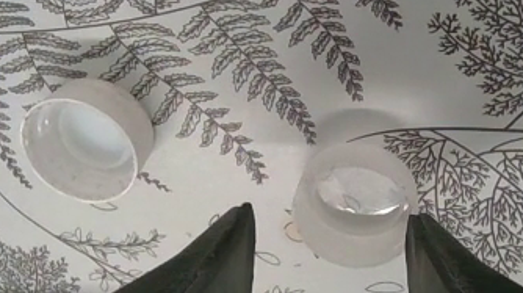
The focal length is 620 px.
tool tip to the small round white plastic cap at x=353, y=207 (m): 0.02
